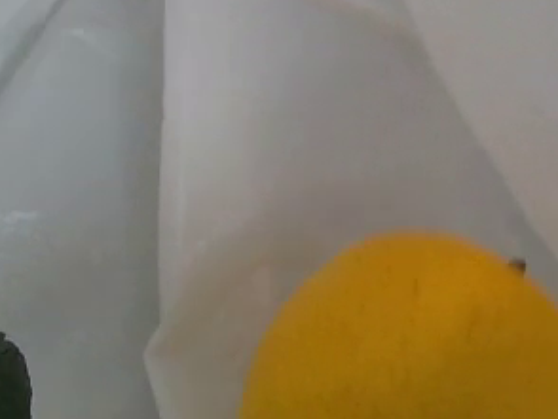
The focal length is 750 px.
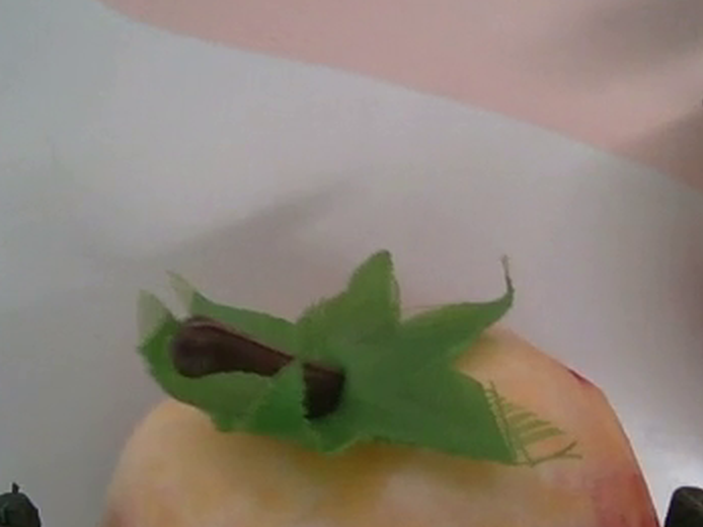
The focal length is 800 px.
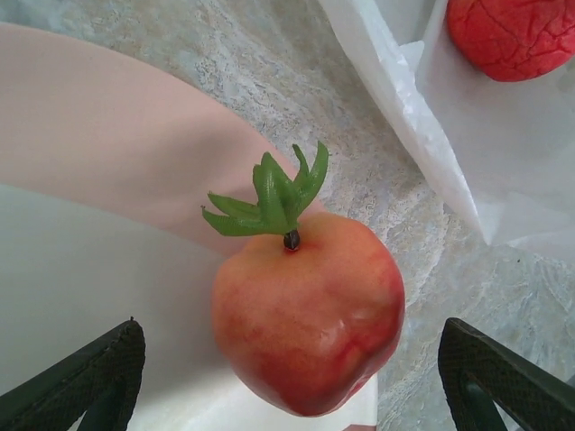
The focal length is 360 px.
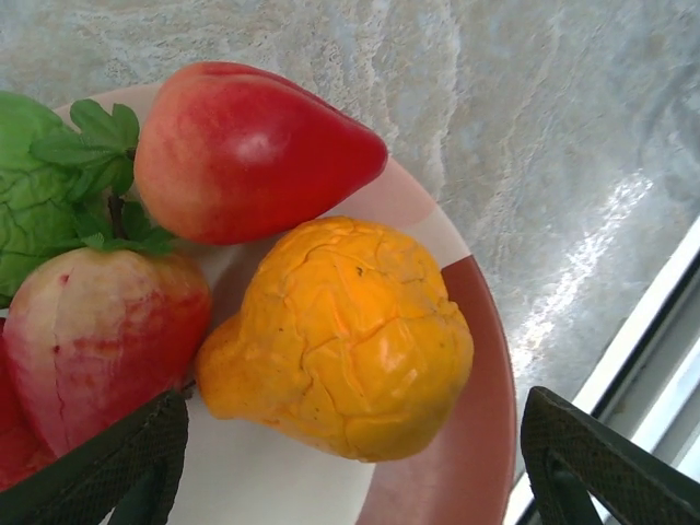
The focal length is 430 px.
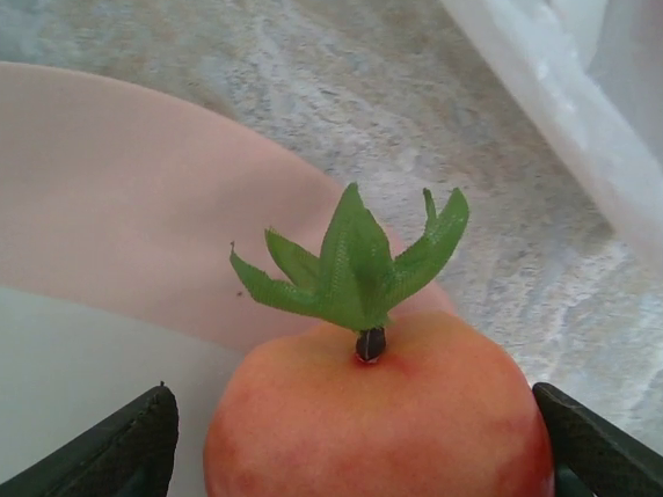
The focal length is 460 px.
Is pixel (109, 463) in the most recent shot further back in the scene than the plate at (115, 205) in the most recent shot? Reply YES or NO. NO.
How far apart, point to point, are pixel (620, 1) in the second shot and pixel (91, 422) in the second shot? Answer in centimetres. 9.9cm.
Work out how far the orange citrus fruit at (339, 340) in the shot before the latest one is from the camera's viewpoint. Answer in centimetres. 9.7cm.
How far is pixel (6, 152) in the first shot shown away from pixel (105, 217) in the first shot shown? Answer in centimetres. 3.2cm.
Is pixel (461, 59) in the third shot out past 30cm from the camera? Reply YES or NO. NO.
